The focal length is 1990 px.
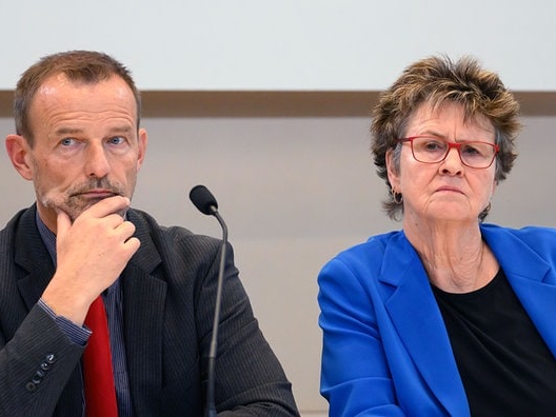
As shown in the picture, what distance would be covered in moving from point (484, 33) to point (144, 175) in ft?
4.57

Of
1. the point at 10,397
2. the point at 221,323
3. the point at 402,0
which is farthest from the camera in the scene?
the point at 402,0

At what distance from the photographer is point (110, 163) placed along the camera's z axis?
422 centimetres

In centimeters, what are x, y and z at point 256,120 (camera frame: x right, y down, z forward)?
(-8, -33, 736)

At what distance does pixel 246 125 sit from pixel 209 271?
287 centimetres

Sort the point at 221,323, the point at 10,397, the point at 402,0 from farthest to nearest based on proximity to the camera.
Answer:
the point at 402,0, the point at 221,323, the point at 10,397

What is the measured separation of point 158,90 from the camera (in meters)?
6.69

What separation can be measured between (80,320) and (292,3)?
3.02 m

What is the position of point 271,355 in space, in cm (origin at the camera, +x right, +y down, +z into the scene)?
(-2, 33, 439)

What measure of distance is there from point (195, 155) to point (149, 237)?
2716 millimetres

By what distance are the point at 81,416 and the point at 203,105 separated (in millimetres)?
3154

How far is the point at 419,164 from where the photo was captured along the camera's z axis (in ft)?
15.8

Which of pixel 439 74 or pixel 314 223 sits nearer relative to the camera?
pixel 439 74

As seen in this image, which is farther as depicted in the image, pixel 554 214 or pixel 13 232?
pixel 554 214

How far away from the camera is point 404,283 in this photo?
4.71 metres

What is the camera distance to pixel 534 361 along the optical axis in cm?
469

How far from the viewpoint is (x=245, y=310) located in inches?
178

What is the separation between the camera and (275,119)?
7.38m

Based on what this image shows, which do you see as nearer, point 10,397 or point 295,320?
point 10,397

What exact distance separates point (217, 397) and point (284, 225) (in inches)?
127

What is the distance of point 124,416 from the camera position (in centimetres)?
426

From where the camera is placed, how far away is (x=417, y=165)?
15.8 ft

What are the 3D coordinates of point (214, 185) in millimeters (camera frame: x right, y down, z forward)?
(-237, -84, 7376)
